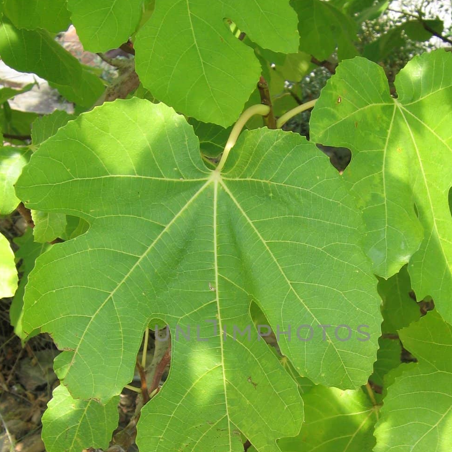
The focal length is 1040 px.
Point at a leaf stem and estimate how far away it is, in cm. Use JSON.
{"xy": [239, 128], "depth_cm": 62.7}
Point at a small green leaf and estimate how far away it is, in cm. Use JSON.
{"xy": [422, 174], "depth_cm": 64.0}
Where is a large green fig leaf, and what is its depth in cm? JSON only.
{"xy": [199, 284], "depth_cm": 60.4}
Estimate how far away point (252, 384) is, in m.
0.60
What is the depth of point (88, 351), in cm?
57.8
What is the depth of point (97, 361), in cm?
58.0
